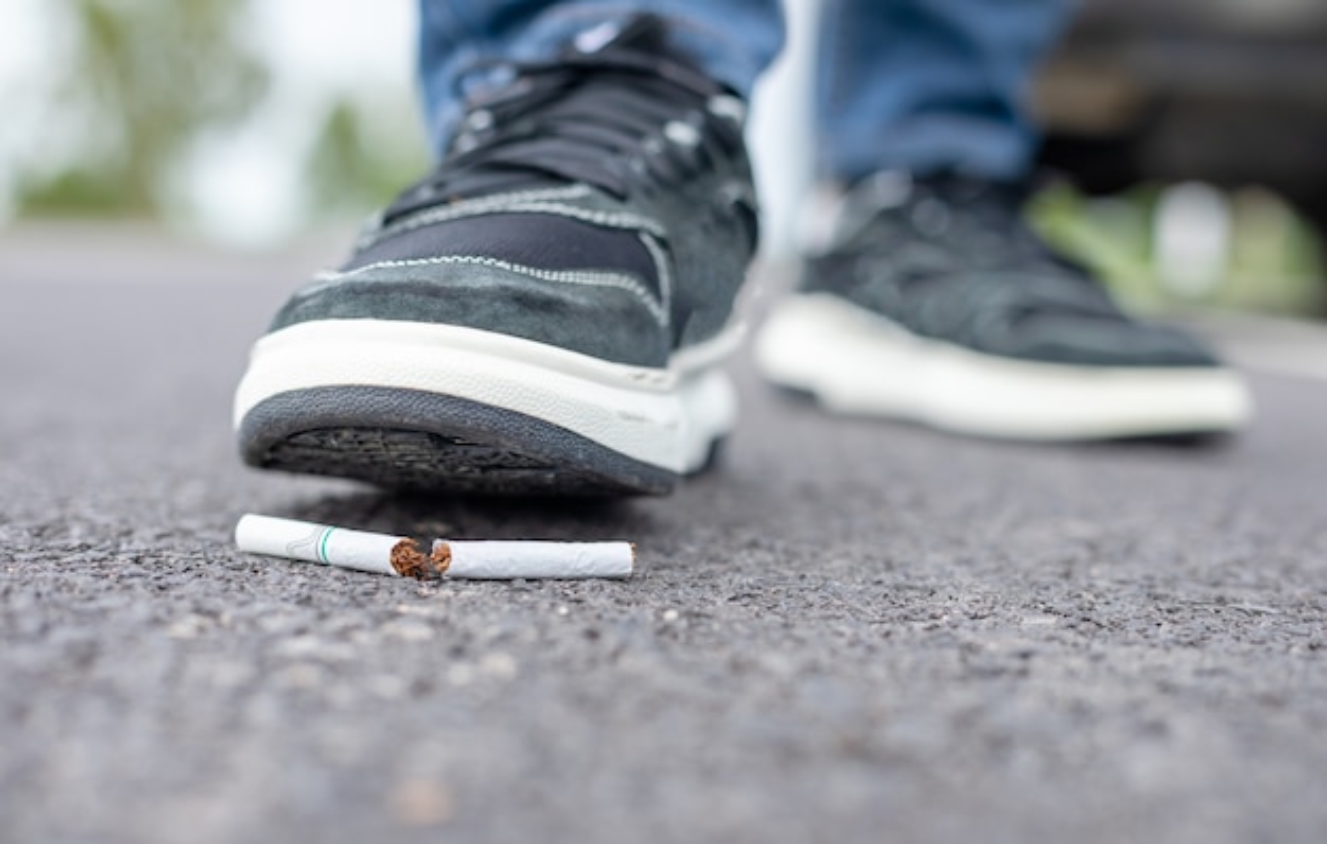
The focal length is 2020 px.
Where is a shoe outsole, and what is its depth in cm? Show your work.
Position in the image: (473, 410)
Edges: (236, 393), (728, 431)
Size in pixels = sqrt((728 - 236)**2 + (431 - 393)**2) = 493 px
Real size ~ 11.5 cm
Distance from the camera = focal length * real size / size in pixels = 2020 * 11.5 / 493 = 47.1 cm
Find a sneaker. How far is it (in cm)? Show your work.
Position in the image: (533, 297)
Edges: (295, 471), (740, 128)
Size in pixels = sqrt((740 - 295)**2 + (471 - 128)**2) = 562 px
Real size ~ 13.9 cm
Distance from the camera = focal length * real size / size in pixels = 2020 * 13.9 / 562 = 50.0 cm
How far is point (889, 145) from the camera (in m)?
0.860
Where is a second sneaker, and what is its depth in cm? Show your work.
Position in the image: (982, 325)
Edges: (804, 274), (1249, 406)
Size in pixels = sqrt((1249 - 804)**2 + (406 - 274)**2) = 464 px
Real size ~ 18.5 cm
Distance from the camera = focal length * real size / size in pixels = 2020 * 18.5 / 464 = 80.5 cm
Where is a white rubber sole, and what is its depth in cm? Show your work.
Position in the image: (509, 380)
Edges: (255, 346), (734, 414)
Size in pixels = sqrt((734 - 255)**2 + (414 - 346)**2) = 484 px
Real size ~ 11.4 cm
Distance from the camera = focal length * real size / size in pixels = 2020 * 11.4 / 484 = 47.6 cm
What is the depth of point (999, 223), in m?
0.834
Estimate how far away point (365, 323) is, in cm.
47.3
